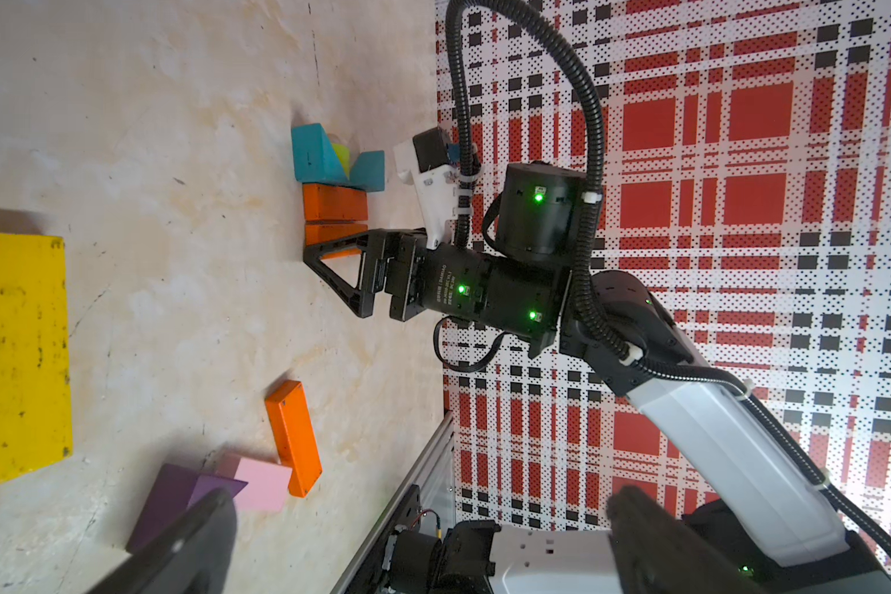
I need to know whether the orange block located at (287, 411) is less than 10 centimetres from the hand's fingertips. True or false? Answer: False.
Does the yellow block located at (9, 301) lie left or right of the jaws? Tell me briefly. Answer: The yellow block located at (9, 301)? left.
Question for the scene: gripper goes 10 centimetres ahead in its facing direction — is the yellow block located at (9, 301) still beyond it? True or false? Answer: False.
